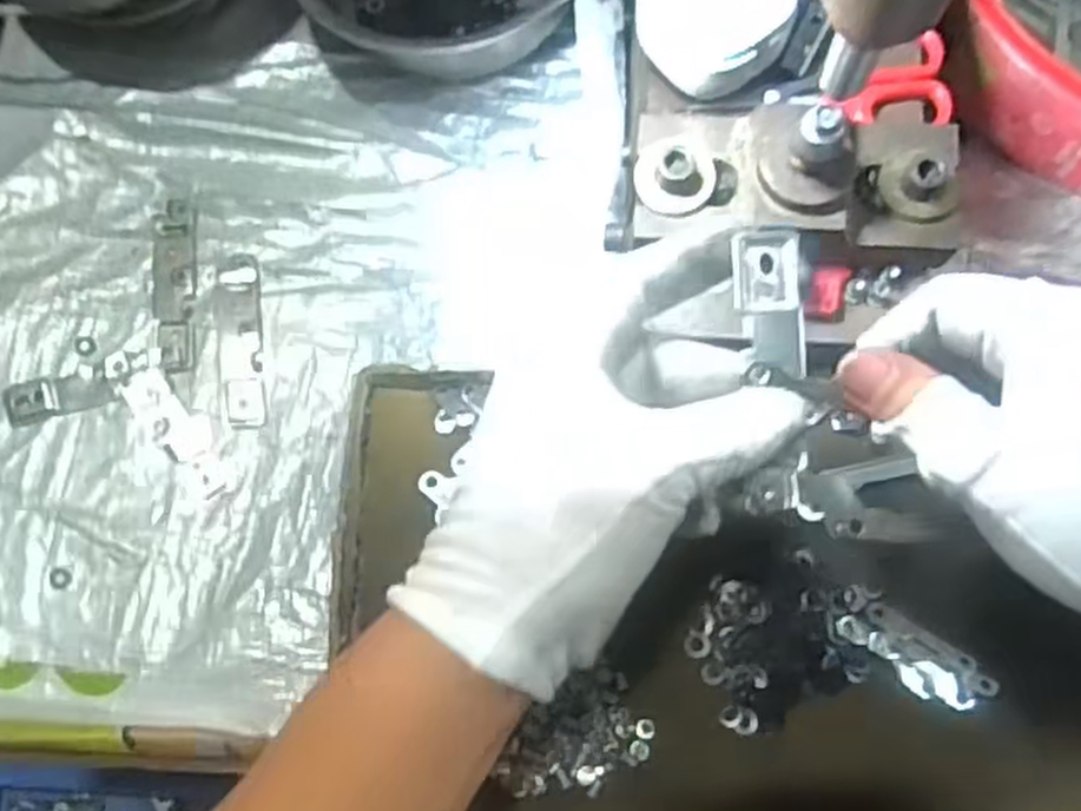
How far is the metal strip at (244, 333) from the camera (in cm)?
47.1
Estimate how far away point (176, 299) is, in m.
0.469
